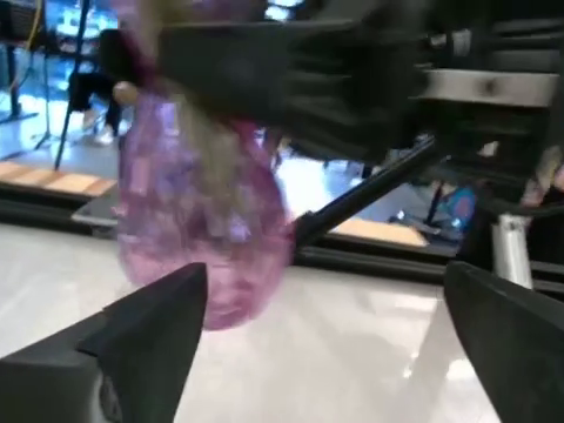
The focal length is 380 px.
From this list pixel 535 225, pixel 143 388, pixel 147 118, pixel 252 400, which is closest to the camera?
pixel 143 388

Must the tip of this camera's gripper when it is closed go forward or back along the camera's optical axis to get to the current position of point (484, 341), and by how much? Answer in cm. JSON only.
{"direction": "back", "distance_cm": 2.4}

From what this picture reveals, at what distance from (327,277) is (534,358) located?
13.36 inches

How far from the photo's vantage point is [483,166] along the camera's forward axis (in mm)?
129

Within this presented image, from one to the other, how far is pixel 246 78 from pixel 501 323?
0.084m

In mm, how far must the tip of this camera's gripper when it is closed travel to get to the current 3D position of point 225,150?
48

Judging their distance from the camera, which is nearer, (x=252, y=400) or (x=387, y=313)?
(x=252, y=400)

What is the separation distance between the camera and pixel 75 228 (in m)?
0.397

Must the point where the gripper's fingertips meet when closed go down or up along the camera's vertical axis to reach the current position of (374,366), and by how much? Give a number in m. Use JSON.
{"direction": "down", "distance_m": 0.100}

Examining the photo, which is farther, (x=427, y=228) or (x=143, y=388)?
(x=427, y=228)

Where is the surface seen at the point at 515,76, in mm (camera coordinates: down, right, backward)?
(-42, 73, -117)

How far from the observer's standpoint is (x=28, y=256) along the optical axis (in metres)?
0.348

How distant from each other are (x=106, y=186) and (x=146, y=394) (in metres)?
0.517

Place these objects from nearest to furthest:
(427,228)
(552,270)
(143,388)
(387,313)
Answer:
1. (143,388)
2. (387,313)
3. (552,270)
4. (427,228)

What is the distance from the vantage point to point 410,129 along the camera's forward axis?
129mm

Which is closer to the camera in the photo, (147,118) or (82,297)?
(147,118)

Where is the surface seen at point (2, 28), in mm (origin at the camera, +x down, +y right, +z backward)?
(-1500, -2291, -3160)

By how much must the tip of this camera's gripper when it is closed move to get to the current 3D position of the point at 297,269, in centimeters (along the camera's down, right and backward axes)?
(4.3, 0.5, -30.4)

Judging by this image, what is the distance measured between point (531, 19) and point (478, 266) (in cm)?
34.9

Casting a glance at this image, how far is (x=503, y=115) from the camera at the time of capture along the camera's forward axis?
128 mm

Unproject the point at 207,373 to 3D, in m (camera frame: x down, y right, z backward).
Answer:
(0.110, -0.051, -0.258)

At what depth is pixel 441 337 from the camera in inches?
13.34

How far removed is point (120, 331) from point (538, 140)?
5.24 inches

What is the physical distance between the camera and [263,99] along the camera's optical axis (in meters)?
0.104

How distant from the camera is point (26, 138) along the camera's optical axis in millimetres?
3273

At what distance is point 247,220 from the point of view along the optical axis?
11.5cm

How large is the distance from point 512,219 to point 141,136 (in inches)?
15.80
